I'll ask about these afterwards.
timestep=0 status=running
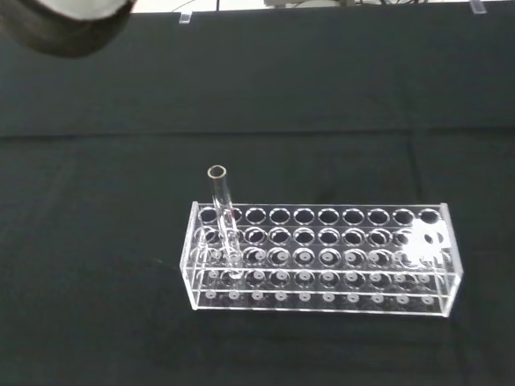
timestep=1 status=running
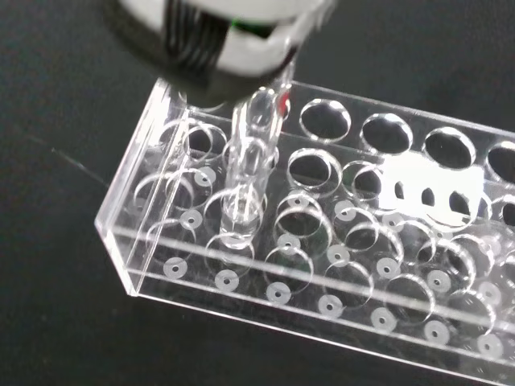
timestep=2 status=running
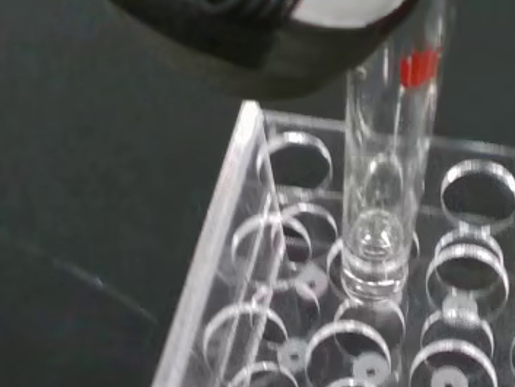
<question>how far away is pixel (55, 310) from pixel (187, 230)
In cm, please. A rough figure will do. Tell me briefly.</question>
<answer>~5 centimetres</answer>
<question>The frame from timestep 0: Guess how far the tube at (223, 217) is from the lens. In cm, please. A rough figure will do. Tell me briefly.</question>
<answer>The camera is 49 centimetres from the tube at (223, 217).</answer>
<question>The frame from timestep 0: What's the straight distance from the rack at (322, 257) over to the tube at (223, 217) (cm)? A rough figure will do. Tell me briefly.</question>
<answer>The distance is about 11 centimetres.</answer>
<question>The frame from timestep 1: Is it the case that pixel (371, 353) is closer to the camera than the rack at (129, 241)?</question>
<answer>no</answer>
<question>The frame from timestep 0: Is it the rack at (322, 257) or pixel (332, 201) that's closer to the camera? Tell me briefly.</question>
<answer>The rack at (322, 257) is in front.</answer>
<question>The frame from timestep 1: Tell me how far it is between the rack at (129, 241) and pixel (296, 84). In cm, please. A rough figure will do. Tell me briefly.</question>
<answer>The distance is about 9 centimetres.</answer>
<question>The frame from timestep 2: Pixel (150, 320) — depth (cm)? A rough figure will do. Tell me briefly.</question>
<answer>It's roughly 29 centimetres from the lens.</answer>
